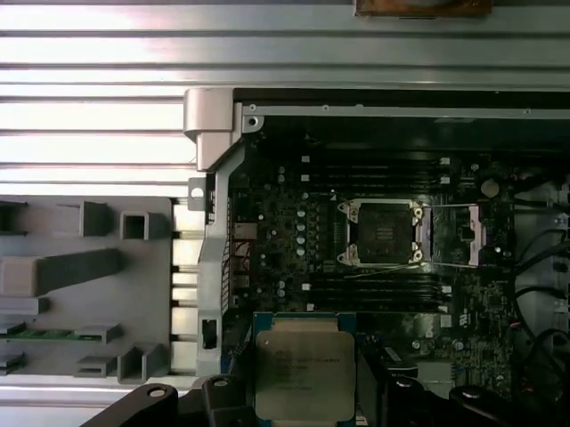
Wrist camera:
Judging by eye, pixel (272,232) is 15.2 in from the camera.
Judging by eye, the cpu at pixel (304,355) is 5.9 in from the camera.
Judging by eye, the socket at pixel (386,233) is 15.1 in from the camera.
